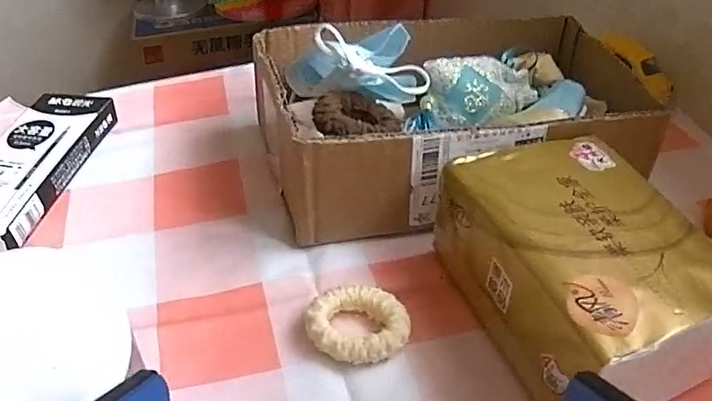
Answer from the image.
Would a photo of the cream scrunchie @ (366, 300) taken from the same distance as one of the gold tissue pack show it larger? no
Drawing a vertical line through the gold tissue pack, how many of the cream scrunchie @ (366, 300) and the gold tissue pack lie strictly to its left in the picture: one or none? one
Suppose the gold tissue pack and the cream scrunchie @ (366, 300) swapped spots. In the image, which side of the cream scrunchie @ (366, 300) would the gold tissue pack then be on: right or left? left
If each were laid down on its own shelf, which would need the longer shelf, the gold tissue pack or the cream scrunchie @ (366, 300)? the gold tissue pack
